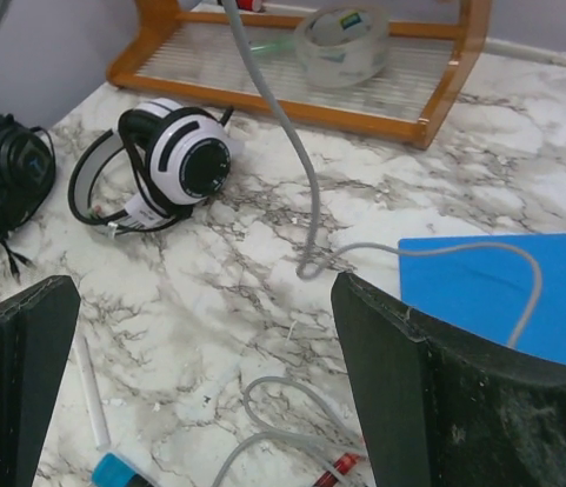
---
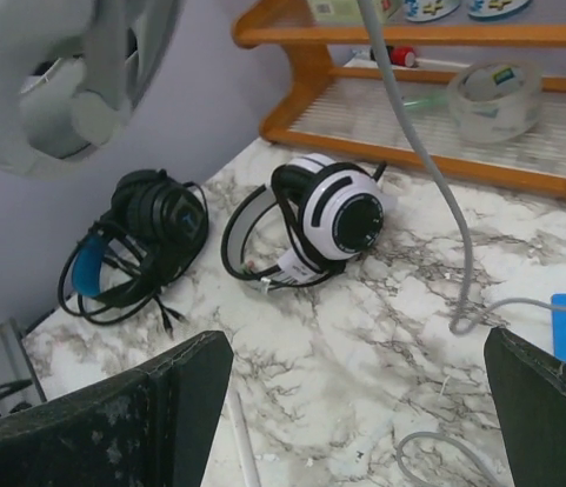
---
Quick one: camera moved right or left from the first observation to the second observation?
left
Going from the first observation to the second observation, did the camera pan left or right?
left
